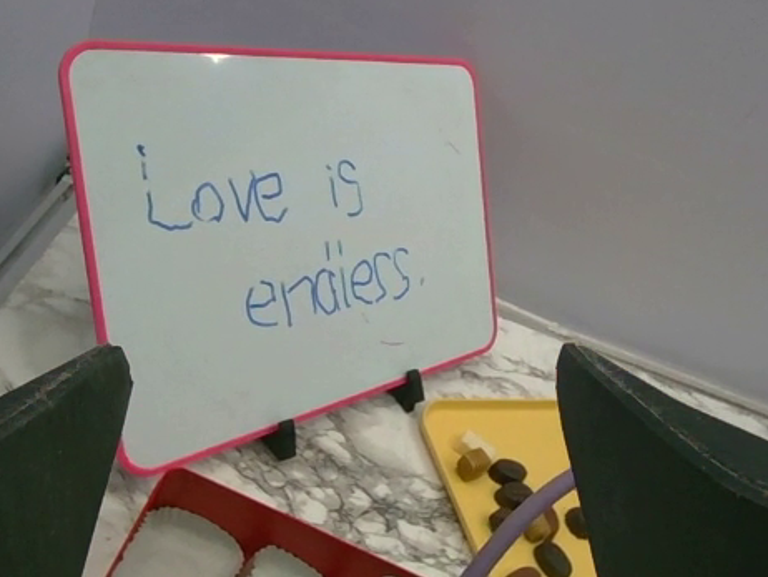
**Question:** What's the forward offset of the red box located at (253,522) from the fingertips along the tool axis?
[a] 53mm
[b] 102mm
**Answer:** [b]

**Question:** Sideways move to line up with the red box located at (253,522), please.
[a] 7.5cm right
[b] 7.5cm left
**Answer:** [b]

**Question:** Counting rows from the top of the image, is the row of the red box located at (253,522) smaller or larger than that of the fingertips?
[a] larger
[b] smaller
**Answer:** [a]

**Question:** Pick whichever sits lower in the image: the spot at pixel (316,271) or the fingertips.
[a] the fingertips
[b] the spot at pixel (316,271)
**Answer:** [a]

